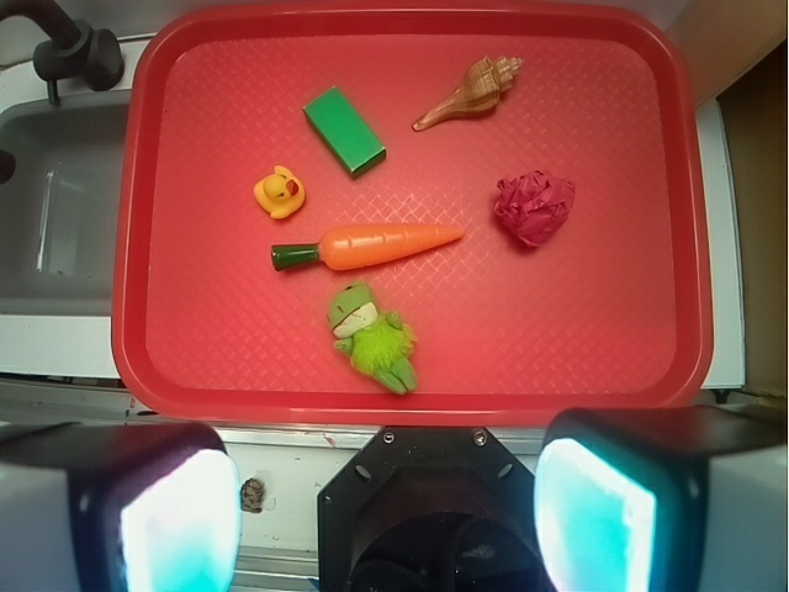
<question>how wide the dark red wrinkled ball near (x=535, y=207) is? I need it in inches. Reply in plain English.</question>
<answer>Measured across, the dark red wrinkled ball near (x=535, y=207) comes to 1.9 inches.</answer>
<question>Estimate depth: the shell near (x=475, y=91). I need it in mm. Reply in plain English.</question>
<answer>The shell near (x=475, y=91) sits 282 millimeters from the camera.</answer>
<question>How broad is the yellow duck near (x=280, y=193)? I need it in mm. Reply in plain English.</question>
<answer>From the image, the width of the yellow duck near (x=280, y=193) is estimated at 33 millimeters.</answer>
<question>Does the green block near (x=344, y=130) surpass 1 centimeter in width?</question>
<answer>Yes</answer>
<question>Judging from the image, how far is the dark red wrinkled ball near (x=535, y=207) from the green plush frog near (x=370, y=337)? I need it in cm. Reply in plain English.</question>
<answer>Taking depth into account, the dark red wrinkled ball near (x=535, y=207) and the green plush frog near (x=370, y=337) are 13.8 centimeters apart.</answer>
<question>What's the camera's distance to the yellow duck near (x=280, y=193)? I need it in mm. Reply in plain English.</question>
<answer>The yellow duck near (x=280, y=193) is at a depth of 284 millimeters.</answer>
